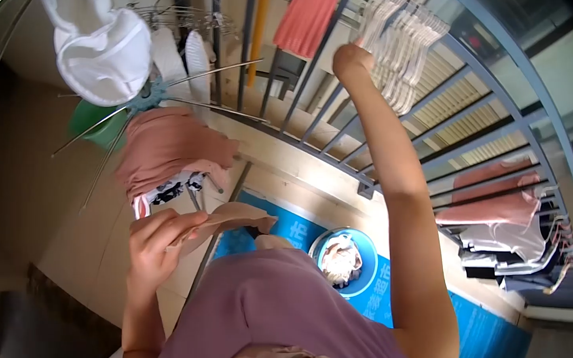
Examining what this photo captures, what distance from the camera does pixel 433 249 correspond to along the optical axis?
0.251m

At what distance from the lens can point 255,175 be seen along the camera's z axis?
141.5 centimetres

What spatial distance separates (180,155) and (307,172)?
3.117 ft

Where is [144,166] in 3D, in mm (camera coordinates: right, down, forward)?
(-318, -38, 488)

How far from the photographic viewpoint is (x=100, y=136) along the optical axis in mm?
997

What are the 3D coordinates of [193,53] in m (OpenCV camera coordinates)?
(-0.236, -0.349, 0.564)

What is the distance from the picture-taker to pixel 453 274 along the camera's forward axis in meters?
1.552

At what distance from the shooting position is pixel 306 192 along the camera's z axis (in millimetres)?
1443

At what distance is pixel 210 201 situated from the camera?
1.337 metres

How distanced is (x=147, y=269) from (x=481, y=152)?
0.984m

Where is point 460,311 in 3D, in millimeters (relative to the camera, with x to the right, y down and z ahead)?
(1693, 1140, 1606)

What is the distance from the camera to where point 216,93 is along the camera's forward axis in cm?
109.4

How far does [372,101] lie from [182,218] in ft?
1.000

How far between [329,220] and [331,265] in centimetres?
37.1

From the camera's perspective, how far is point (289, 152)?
1.385 metres

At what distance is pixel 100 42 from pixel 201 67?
41.7 cm

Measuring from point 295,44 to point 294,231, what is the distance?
1073 mm

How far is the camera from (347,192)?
4.733ft
